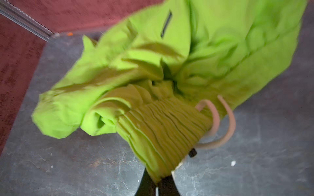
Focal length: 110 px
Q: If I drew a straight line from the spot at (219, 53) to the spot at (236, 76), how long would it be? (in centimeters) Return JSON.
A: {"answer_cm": 4.4}
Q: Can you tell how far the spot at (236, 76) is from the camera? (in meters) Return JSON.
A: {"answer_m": 0.181}
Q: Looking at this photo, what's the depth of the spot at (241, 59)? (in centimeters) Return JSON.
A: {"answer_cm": 18.7}
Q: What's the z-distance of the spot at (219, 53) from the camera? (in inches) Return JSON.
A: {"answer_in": 7.3}
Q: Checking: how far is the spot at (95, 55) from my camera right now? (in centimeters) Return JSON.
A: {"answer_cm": 26.7}
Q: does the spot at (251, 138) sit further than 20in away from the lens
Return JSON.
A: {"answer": false}
